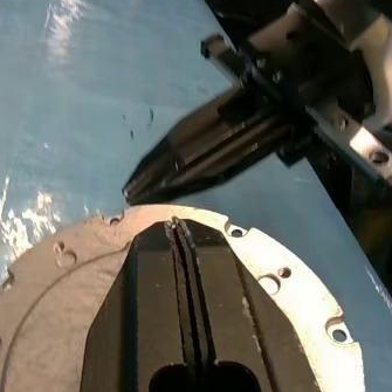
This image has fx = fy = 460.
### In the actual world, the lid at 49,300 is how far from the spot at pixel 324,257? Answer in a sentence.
It's about 0.167 m.

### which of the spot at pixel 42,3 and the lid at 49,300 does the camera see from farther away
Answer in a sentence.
The spot at pixel 42,3 is more distant.

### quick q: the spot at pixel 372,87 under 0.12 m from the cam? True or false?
False.

